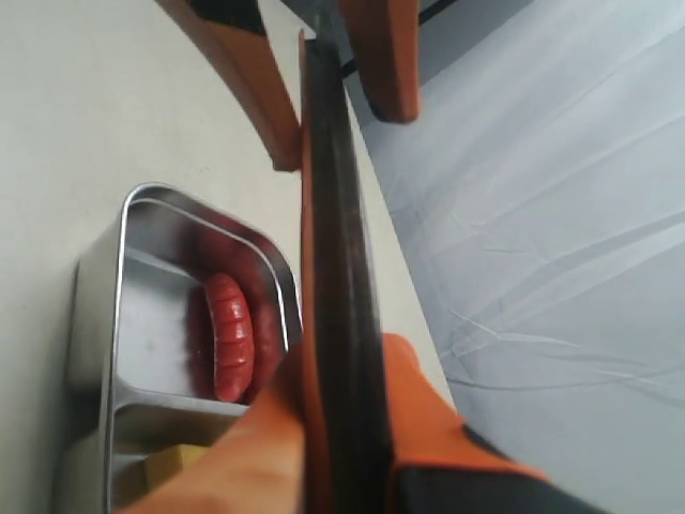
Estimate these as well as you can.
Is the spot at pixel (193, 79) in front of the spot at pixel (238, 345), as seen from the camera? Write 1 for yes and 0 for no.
0
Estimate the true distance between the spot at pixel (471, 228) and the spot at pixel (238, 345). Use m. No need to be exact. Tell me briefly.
It's about 0.52 metres.
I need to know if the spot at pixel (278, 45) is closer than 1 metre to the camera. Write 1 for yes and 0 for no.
1
